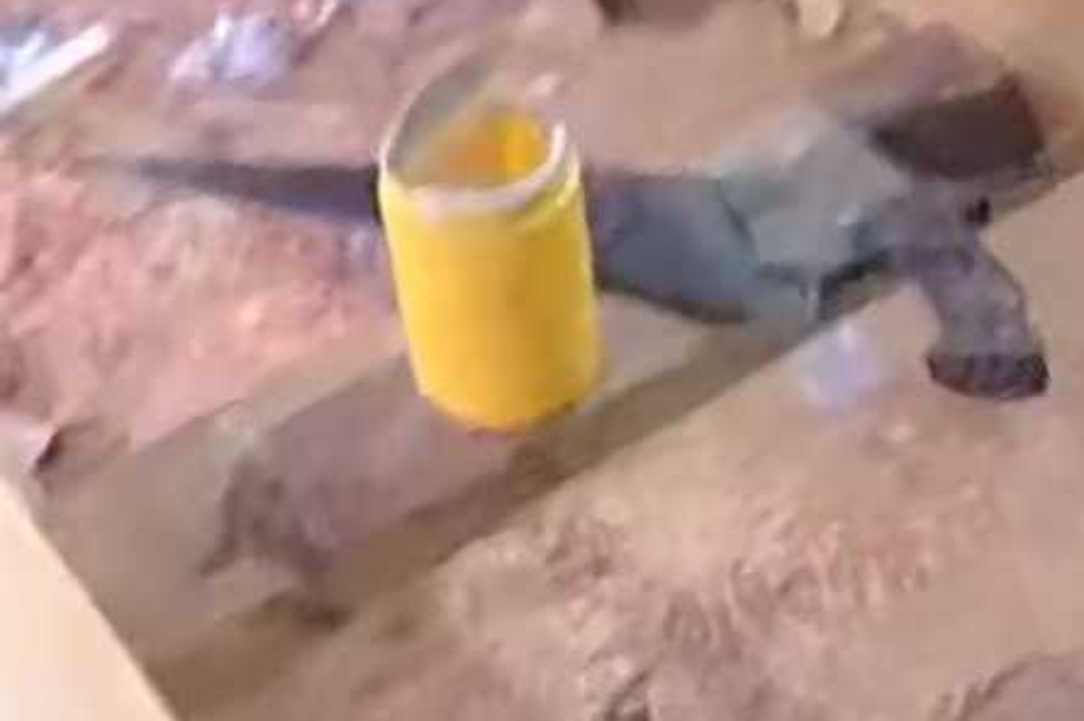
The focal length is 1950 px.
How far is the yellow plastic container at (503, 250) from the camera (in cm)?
95.9
